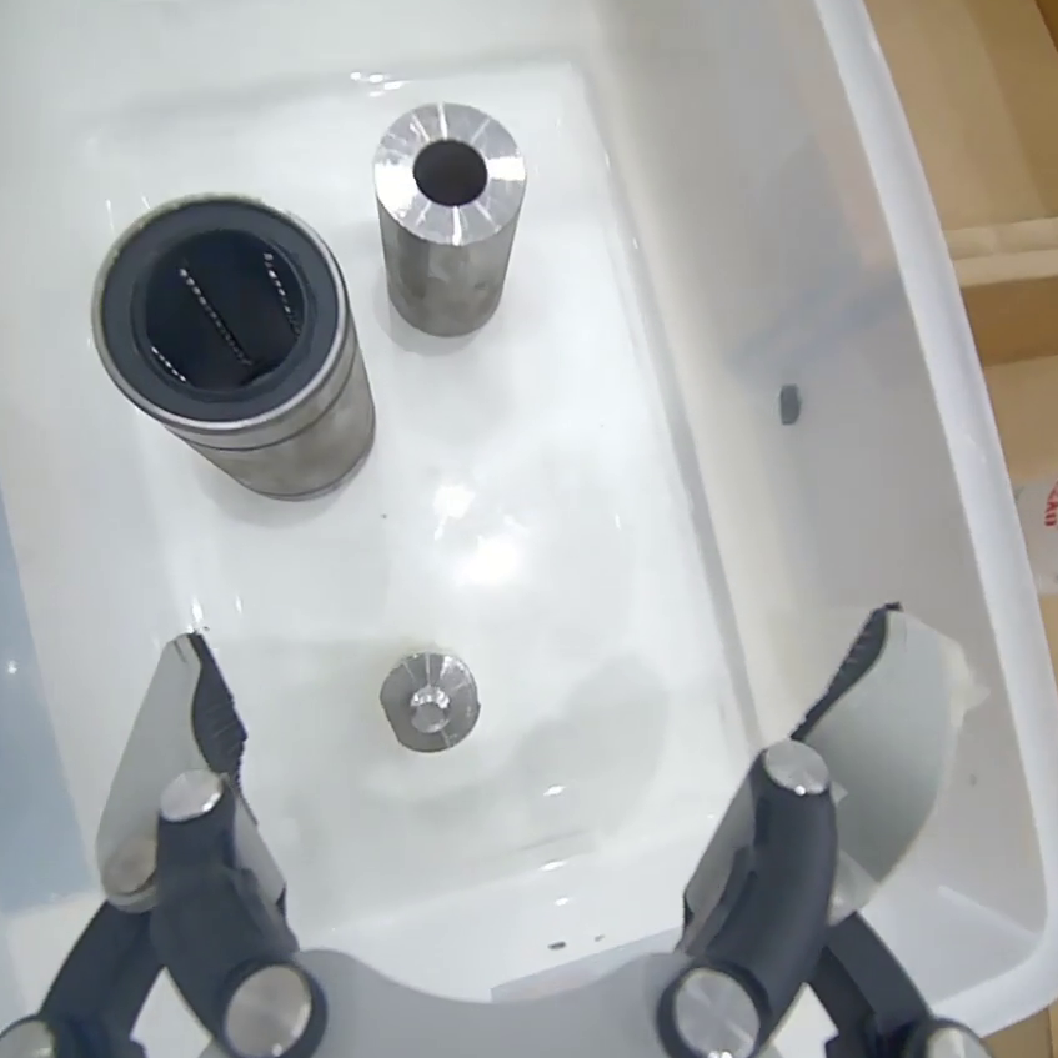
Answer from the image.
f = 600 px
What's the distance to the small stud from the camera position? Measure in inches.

about 5.6 inches

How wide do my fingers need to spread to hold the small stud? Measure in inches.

about 0.9 inches

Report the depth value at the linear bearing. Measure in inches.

about 6.3 inches

